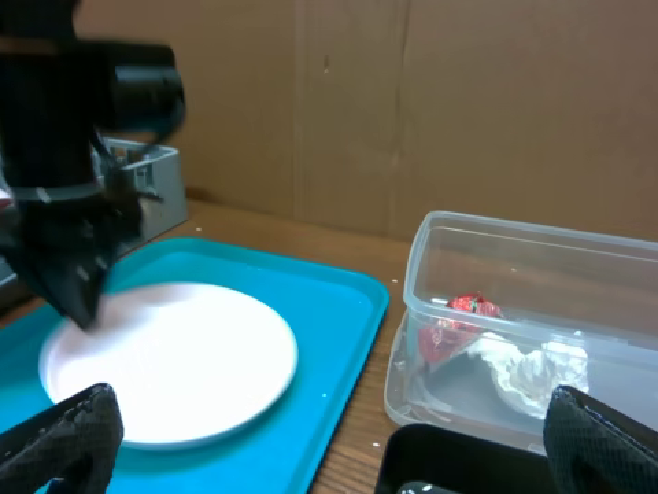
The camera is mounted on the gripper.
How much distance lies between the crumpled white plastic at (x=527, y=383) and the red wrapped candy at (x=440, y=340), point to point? 0.062 meters
